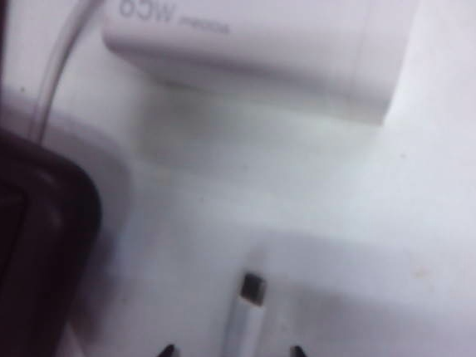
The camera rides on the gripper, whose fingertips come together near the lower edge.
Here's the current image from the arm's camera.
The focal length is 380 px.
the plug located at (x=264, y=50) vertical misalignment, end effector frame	3 inches up.
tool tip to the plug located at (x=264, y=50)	3 inches.
